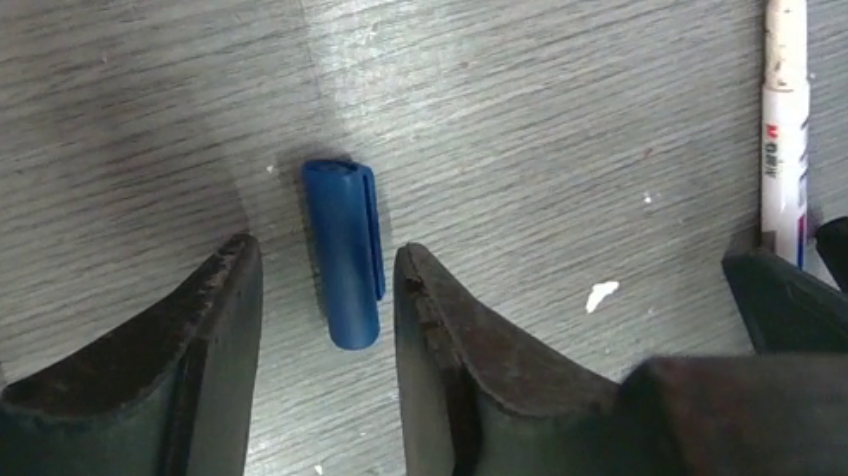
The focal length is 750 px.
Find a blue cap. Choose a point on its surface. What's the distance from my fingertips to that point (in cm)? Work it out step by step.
Where the fingertips would meet: at (322, 255), depth ≈ 14.9 cm
Blue cap: at (337, 179), depth ≈ 14.1 cm
Forward = object depth − fingertip depth = 14.1 − 14.9 = -0.8 cm
Right of the fingertips ≈ 0.3 cm
Down from the fingertips ≈ -1.5 cm
Straight-line distance = √(forward² + right² + down²) = √((-0.8)² + 0.3² + (-1.5)²) = 1.7 cm
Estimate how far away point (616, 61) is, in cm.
16.7
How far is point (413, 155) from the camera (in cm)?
15.6
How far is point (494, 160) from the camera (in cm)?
16.4
